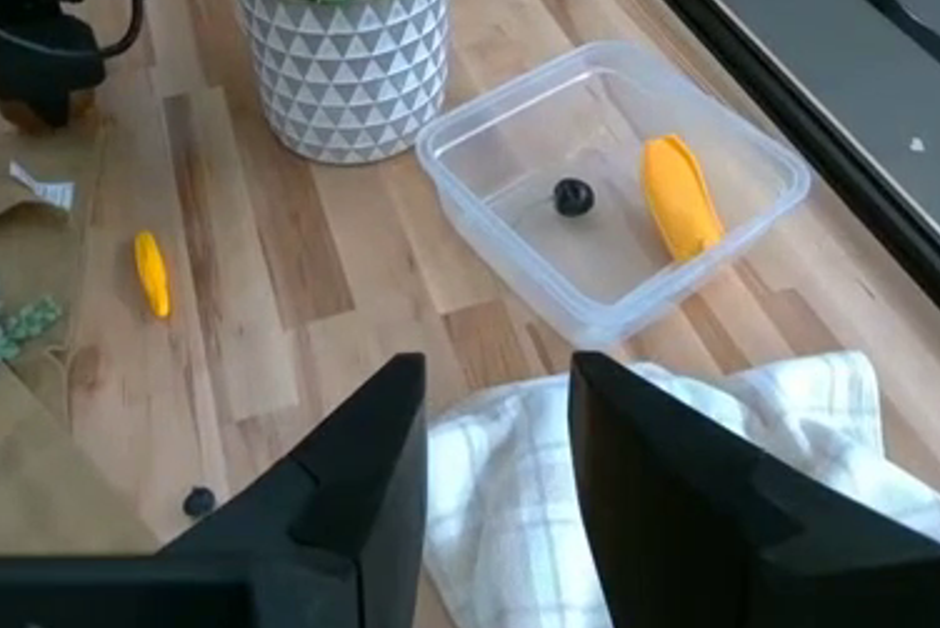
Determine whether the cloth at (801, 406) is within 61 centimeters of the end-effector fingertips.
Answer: yes
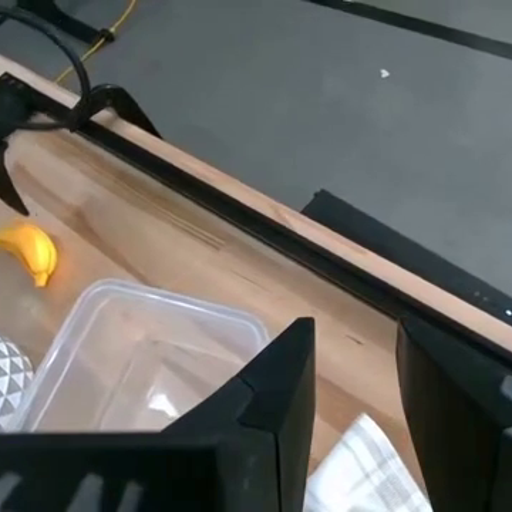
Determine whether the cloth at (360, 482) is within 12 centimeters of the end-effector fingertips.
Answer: no
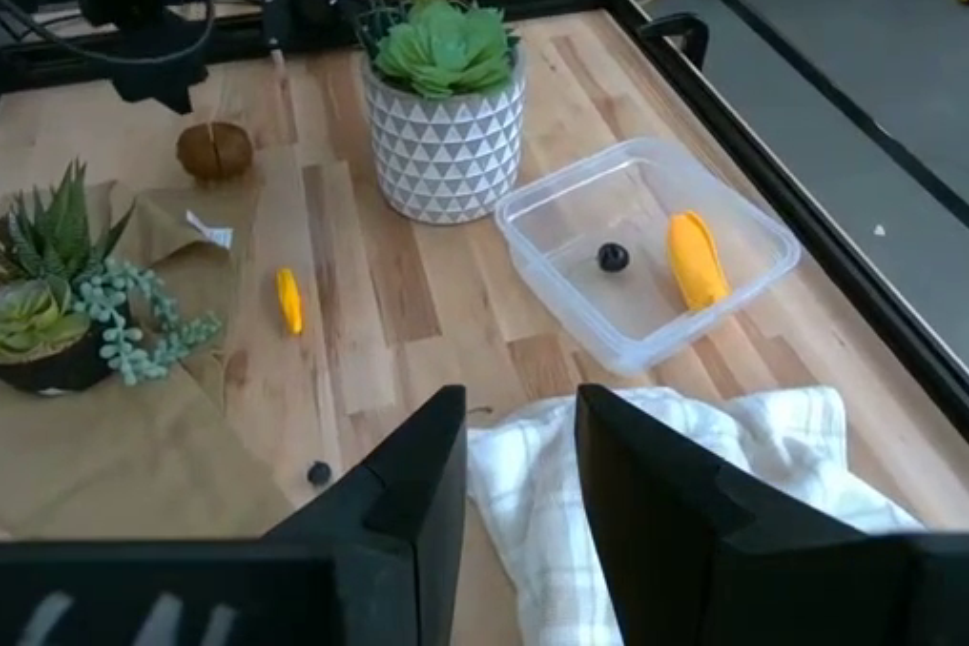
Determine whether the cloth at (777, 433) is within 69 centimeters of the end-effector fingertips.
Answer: yes
